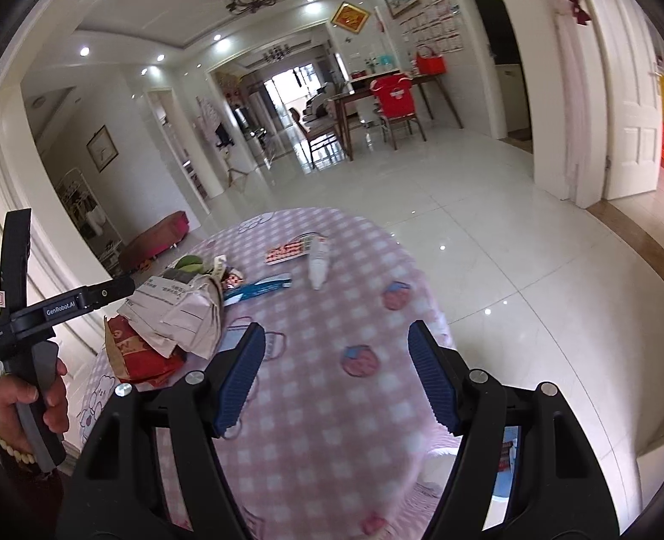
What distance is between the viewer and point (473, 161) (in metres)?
1.763

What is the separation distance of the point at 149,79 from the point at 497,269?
14.002ft

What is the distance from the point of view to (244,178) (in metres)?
3.887

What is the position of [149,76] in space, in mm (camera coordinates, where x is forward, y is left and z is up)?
(2156, 2534, 2592)

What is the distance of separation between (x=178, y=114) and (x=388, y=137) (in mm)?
3053

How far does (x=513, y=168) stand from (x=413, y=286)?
1951 mm

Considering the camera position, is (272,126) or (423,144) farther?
(272,126)

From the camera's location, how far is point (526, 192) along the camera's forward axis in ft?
4.105

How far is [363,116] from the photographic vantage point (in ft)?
11.872

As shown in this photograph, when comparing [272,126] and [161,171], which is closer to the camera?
[161,171]

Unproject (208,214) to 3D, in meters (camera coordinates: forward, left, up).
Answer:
(3.101, 1.614, 0.705)

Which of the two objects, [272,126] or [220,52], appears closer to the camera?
[220,52]

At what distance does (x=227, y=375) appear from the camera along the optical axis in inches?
3.01

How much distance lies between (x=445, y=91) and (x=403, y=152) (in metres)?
1.078

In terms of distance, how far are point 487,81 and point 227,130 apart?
3.695 meters

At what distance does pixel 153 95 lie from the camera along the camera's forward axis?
2362 millimetres

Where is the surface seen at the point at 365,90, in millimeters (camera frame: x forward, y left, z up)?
(2278, -342, 1886)

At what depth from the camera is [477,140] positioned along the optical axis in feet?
6.713

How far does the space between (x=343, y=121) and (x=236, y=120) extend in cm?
228.6

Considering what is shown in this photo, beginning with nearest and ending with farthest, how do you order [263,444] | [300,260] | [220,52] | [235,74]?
1. [263,444]
2. [300,260]
3. [220,52]
4. [235,74]

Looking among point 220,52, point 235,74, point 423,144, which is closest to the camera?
point 423,144

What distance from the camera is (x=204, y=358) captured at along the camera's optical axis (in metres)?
0.231

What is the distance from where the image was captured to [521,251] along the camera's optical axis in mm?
983
